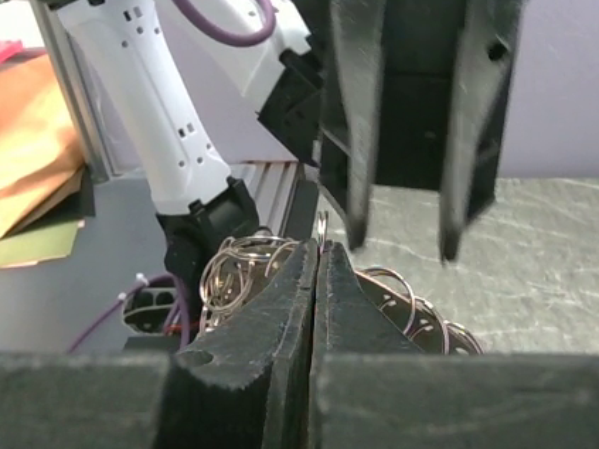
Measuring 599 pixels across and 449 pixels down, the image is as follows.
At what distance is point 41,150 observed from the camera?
830 mm

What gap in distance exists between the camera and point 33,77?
3.032 ft

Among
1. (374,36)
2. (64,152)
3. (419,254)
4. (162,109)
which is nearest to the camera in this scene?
(374,36)

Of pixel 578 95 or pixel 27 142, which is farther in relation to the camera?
pixel 27 142

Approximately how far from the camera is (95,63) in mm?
461

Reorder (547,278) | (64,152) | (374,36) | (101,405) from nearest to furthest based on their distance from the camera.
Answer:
1. (101,405)
2. (374,36)
3. (547,278)
4. (64,152)

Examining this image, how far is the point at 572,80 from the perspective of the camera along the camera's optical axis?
2.298 ft

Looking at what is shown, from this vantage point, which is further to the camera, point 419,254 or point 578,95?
point 578,95

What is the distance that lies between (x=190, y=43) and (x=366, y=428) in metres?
0.78

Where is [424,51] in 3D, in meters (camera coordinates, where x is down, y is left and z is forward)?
(-0.070, -0.051, 0.219)

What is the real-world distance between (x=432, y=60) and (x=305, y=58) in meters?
0.14

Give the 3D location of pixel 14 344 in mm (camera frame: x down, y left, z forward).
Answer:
(124, 294, 607)

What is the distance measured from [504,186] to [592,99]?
0.540 feet

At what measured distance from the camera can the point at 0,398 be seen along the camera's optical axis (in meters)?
0.04

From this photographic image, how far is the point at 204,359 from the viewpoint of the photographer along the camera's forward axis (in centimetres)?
7.3

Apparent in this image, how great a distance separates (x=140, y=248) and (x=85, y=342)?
0.15 metres

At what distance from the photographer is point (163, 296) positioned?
0.63 metres

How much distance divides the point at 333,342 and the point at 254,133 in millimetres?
769

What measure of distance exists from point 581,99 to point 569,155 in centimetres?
8.6

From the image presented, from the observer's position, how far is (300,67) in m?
0.34

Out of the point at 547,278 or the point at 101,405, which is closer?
the point at 101,405

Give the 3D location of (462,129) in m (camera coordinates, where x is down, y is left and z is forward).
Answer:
(-0.032, -0.055, 0.184)

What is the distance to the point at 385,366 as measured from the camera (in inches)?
1.34
